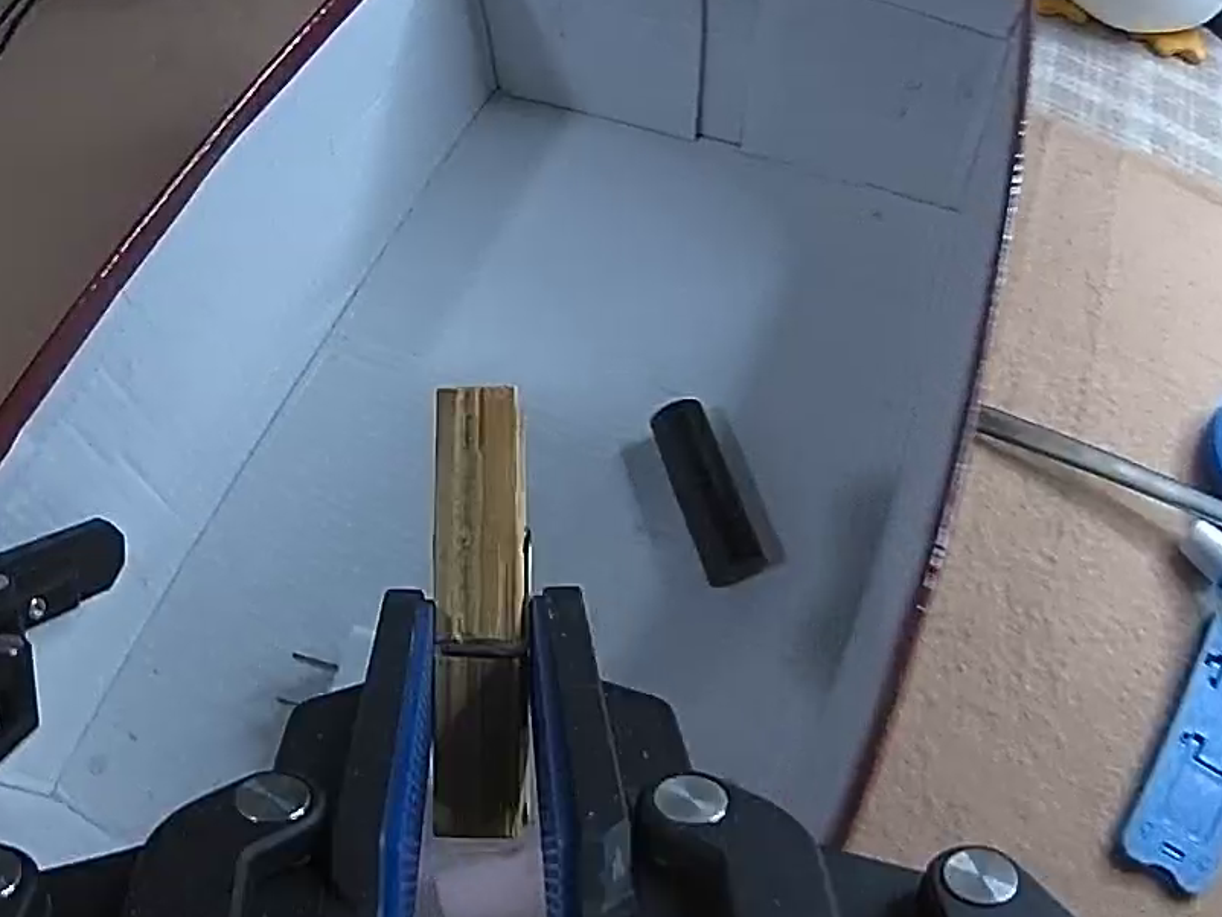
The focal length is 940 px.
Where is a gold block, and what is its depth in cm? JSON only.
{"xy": [477, 521], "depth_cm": 12.2}
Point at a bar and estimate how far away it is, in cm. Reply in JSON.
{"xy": [716, 491], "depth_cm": 24.6}
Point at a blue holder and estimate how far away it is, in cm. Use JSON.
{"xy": [1209, 765], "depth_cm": 18.6}
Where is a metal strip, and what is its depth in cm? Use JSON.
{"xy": [1087, 460], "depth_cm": 24.1}
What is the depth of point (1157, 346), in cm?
26.1
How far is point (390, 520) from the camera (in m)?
0.27
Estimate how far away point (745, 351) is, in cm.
28.4
